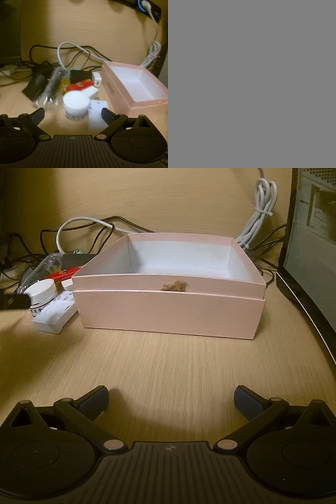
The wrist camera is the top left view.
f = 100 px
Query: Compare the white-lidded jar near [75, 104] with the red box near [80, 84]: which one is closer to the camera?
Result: white-lidded jar
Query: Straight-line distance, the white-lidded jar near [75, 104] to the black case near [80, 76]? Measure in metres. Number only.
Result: 0.112
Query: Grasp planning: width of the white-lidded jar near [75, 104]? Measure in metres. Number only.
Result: 0.051
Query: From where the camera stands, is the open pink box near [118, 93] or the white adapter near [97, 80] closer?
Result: open pink box
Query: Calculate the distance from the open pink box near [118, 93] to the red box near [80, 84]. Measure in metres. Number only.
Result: 0.096
